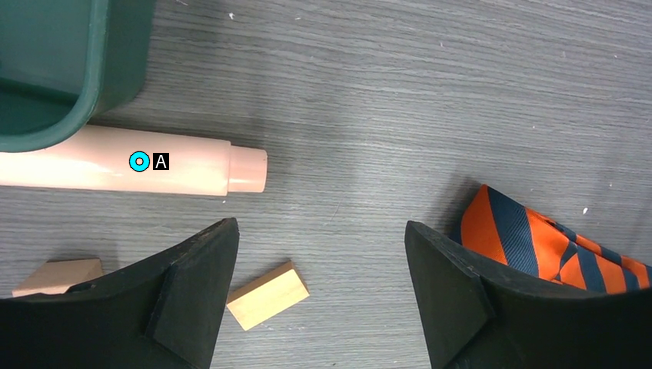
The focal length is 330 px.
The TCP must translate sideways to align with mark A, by 9.0 cm to the left.
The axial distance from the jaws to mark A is 3.3 cm.
